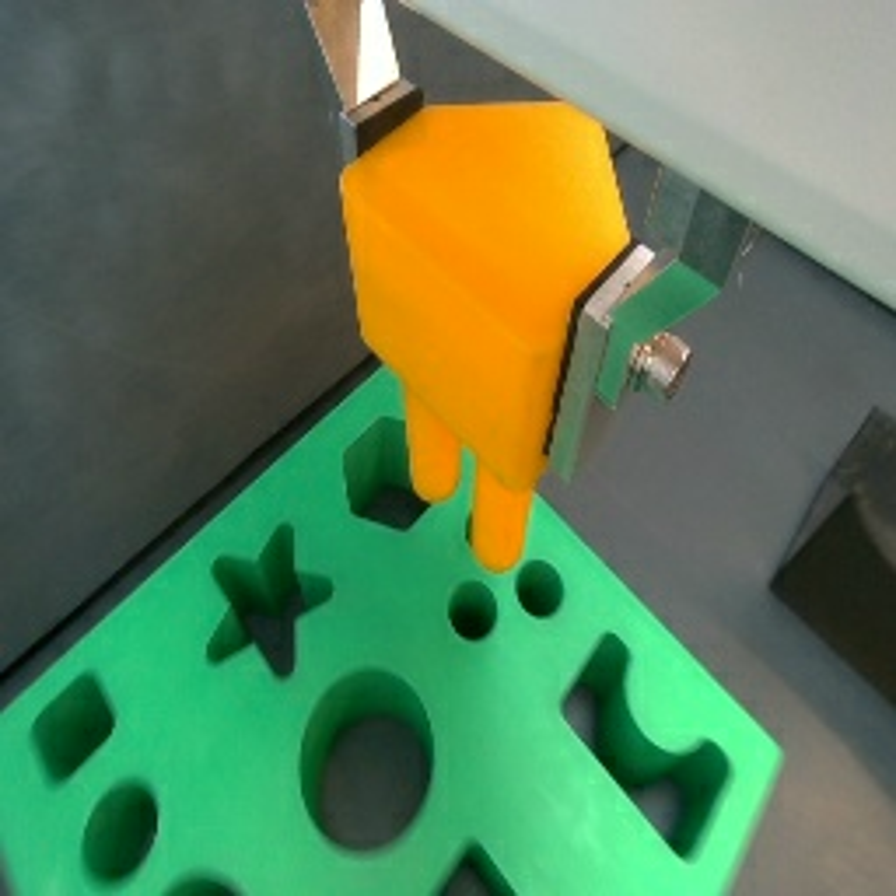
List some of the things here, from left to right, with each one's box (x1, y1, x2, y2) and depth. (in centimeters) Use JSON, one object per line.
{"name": "green shape sorting board", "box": [0, 371, 780, 896], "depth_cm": 21.9}
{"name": "black block", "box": [770, 410, 896, 704], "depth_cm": 27.0}

